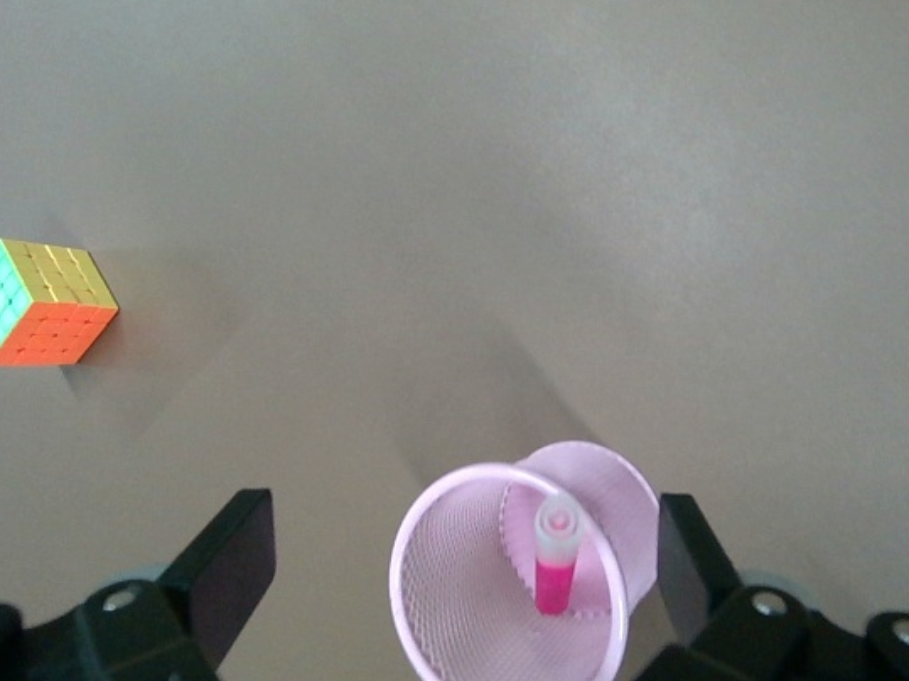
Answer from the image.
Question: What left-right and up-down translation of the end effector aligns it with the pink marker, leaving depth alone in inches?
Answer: 1.0 to the right, 1.4 down

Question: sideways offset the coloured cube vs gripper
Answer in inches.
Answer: 11.1 to the left

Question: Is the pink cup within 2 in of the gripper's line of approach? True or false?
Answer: false

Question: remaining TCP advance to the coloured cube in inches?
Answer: 9.5

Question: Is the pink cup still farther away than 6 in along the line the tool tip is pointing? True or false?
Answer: false

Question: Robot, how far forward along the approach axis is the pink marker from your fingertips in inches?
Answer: 2.1

